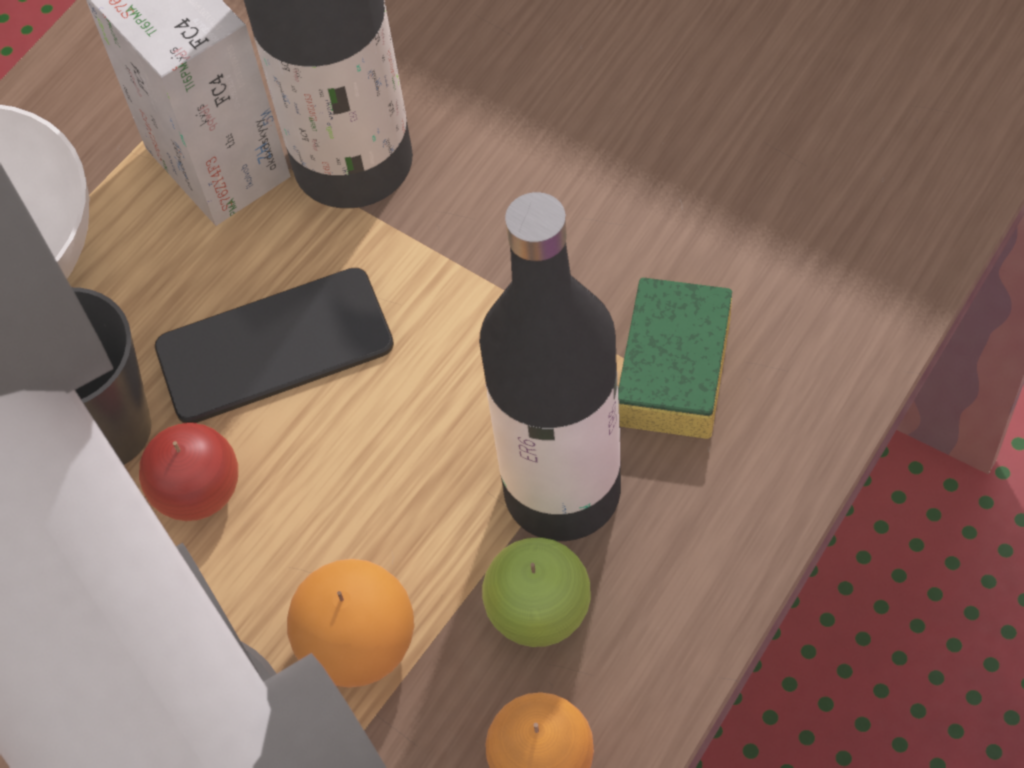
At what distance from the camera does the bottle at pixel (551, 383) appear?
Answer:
96.7 cm
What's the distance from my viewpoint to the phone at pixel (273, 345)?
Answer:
121.1 cm
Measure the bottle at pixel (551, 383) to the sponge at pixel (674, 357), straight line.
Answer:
20.4 cm
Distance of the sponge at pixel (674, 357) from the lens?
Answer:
115.2 cm
